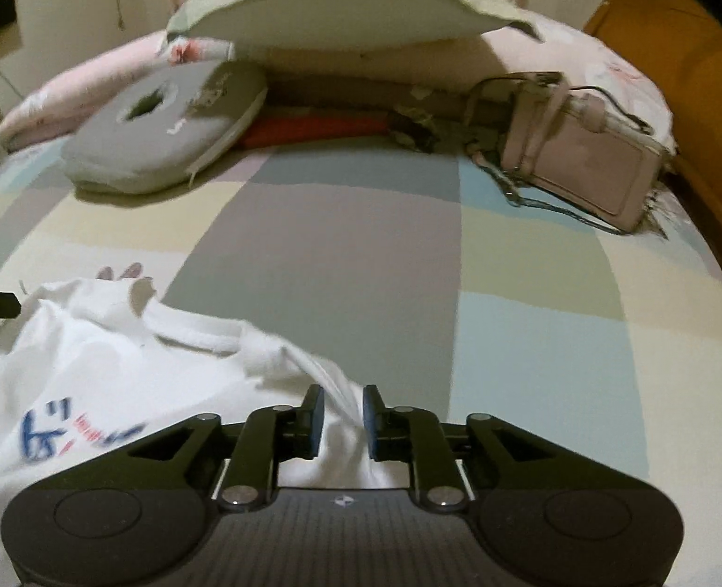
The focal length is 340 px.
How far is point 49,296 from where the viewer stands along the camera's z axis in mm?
238

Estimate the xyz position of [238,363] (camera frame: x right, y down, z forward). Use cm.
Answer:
(-7.0, 4.0, 18.8)

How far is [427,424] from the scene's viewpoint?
0.278 ft

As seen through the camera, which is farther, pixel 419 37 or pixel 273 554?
pixel 419 37

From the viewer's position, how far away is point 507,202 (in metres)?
0.359

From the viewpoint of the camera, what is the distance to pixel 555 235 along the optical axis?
327mm

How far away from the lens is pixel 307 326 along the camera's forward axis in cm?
24.8

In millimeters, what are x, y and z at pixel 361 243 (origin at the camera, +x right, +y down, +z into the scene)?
(1, -44, 306)

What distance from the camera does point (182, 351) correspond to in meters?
0.209

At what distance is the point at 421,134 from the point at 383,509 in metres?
0.439

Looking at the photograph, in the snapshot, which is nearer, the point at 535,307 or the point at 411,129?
the point at 535,307

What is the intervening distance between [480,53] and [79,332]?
58.5cm

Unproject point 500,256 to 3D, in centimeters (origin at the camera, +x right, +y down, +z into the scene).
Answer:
(12.9, -3.5, 30.2)

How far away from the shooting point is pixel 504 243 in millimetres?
314

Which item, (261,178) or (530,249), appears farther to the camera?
(261,178)

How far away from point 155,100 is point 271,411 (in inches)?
22.28

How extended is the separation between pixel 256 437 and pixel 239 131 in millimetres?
433

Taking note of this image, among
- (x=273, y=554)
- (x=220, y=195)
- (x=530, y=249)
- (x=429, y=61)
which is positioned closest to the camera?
(x=273, y=554)

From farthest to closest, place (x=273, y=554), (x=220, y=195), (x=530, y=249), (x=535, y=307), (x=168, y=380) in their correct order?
(x=220, y=195)
(x=530, y=249)
(x=535, y=307)
(x=168, y=380)
(x=273, y=554)

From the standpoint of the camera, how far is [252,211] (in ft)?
1.110

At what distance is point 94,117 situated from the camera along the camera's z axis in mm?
388

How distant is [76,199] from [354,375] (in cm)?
50.0

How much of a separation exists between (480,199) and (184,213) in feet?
1.064
